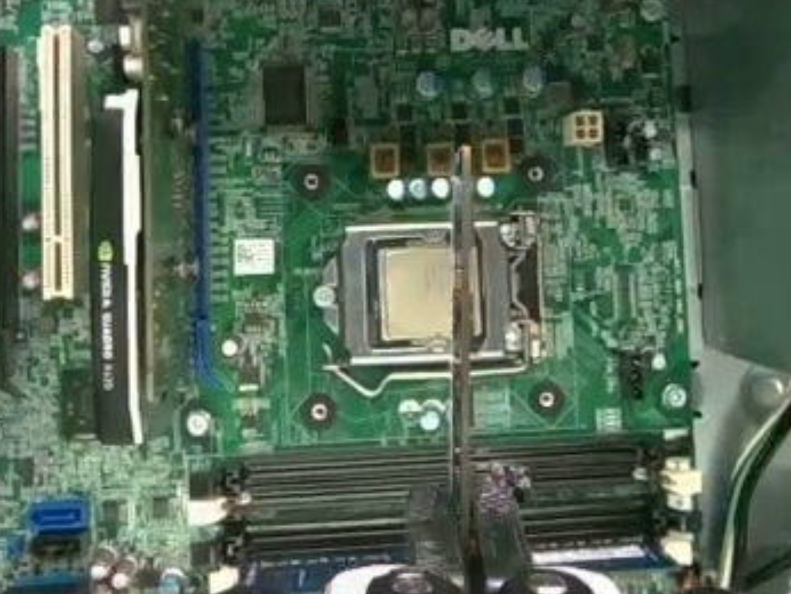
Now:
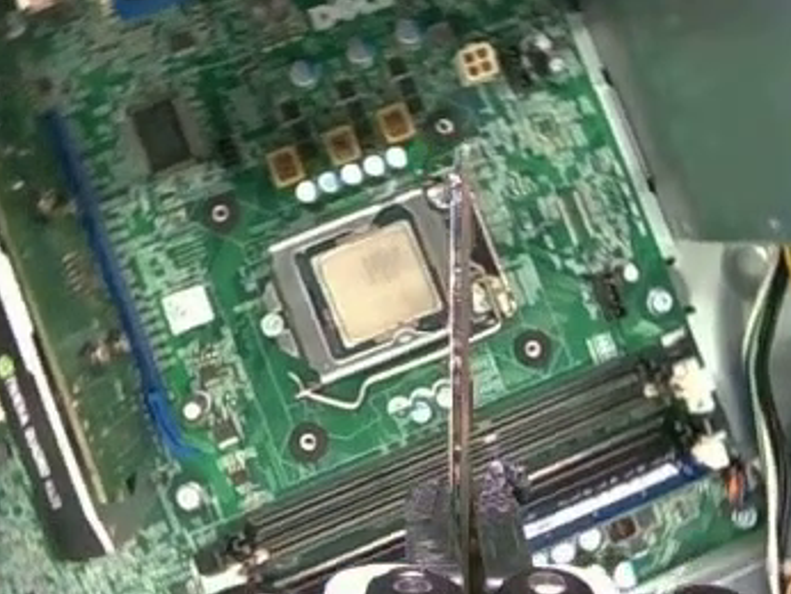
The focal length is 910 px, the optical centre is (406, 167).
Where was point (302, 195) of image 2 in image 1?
[391, 191]
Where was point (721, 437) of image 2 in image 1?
[690, 538]
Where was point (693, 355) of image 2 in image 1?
[689, 456]
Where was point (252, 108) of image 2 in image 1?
[372, 99]
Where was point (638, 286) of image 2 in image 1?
[660, 376]
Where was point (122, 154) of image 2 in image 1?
[244, 99]
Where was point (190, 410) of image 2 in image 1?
[228, 346]
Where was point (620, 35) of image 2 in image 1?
[718, 146]
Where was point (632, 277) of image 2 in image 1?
[658, 366]
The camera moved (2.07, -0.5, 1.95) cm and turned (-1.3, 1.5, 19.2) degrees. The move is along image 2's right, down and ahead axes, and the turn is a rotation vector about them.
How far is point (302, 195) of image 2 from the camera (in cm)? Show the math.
Match in image 1: (391, 191)
Lens distortion: small
Corrected for the turn = (391, 191) rotated by (1.3, -1.5, -19.2) degrees = (373, 178)
Shift in x = 373 - 302 = 71 px
Pixels from centre = 373 - 406 = -33 px
Depth = (focal length * move right - pixels from centre * move ahead) / shift = (910 * 2.07 - (-33) * 1.95) / 71 = (1883.7 - (-64.35)) / 71 = 1948.05 / 71 = 27.4 cm
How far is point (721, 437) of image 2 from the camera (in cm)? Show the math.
Match in image 1: (690, 538)
Lens distortion: small
Corrected for the turn = (690, 538) rotated by (1.3, -1.5, -19.2) degrees = (763, 403)
Shift in x = 763 - 721 = 42 px
Pixels from centre = 763 - 406 = 357 px
Depth = (focal length * move right - pixels from centre * move ahead) / shift = (910 * 2.07 - 357 * 1.95) / 42 = (1883.7 - 696.15) / 42 = 1187.55 / 42 = 28.3 cm
